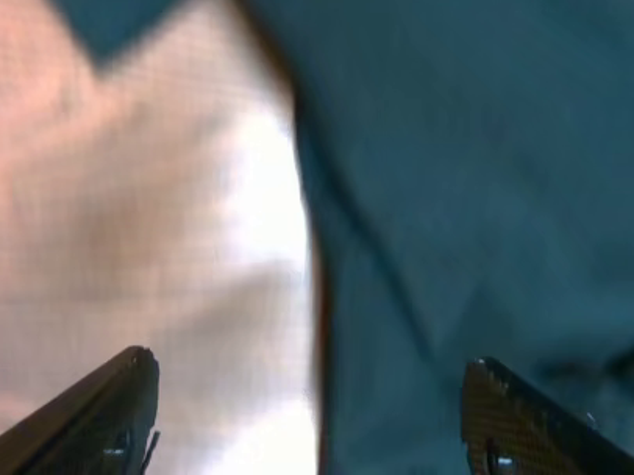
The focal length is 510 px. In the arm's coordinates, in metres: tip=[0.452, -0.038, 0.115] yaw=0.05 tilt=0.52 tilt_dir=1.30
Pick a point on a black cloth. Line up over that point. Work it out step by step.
Black cloth: at (550, 61)
Going straight down, the gripper lands at: (259, 283)
Offset right in the picture ~ 0.135 m
Offset up in the picture ~ 0.102 m
Picture right, in the arm's axes = (cos(yaw), sin(yaw)) = (cos(0.05), sin(0.05)) = (0.999, 0.050)
Picture up, in the arm's axes = (-sin(yaw), cos(yaw)) = (-0.050, 0.999)
Move = offset right * picture right + offset up * picture up = 0.135 * (0.999, 0.050) + 0.102 * (-0.050, 0.999) = (0.130, 0.109) m
Target = tip + move = (0.452, -0.038) + (0.130, 0.109) = (0.582, 0.071) m
Distance to move = sqrt(0.130**2 + 0.109**2) = 0.170 m
Lined up to begin with (within 0.02 m)? 0.170 >= 0.02, so no
